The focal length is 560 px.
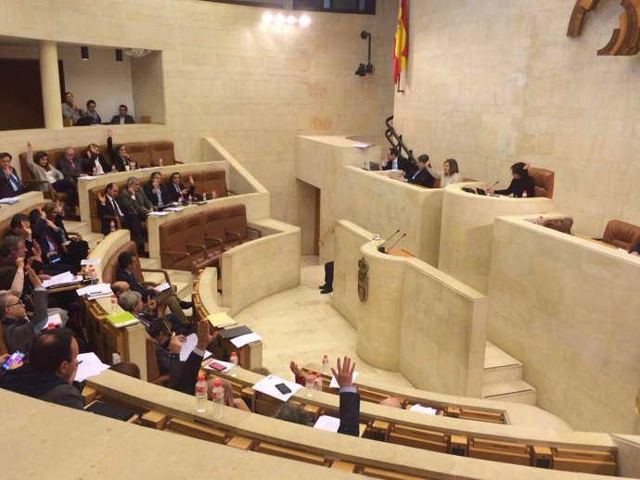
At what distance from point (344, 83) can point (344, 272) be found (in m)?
6.67

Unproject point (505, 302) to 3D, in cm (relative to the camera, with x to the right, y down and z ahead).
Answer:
(227, 77, 688)

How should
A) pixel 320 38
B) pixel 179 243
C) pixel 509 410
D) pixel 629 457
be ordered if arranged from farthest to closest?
pixel 320 38 > pixel 179 243 > pixel 509 410 > pixel 629 457

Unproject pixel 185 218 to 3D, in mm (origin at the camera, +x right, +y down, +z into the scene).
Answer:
(-2157, -351, 9023)

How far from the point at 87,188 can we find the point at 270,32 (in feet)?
20.7

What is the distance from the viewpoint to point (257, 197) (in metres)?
10.8

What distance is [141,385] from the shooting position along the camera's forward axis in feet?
9.80

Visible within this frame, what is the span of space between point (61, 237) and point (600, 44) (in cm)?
726

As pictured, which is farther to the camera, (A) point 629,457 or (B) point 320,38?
(B) point 320,38

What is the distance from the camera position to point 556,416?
6078 millimetres

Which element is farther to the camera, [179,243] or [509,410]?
[179,243]

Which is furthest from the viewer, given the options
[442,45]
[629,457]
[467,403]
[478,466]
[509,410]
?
[442,45]

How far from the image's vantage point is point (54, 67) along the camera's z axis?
10070mm

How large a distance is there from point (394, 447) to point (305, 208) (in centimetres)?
1194

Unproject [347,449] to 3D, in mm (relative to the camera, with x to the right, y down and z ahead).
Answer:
(117, 901, 2404)

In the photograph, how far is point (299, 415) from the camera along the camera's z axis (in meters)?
3.11

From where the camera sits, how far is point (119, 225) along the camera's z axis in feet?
27.1

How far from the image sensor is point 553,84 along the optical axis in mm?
8141

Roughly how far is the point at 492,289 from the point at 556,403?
157 centimetres

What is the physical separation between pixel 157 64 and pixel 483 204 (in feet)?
25.7

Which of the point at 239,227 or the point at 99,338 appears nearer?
the point at 99,338

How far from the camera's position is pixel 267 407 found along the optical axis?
3576mm

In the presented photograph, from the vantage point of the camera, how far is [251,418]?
8.93 feet
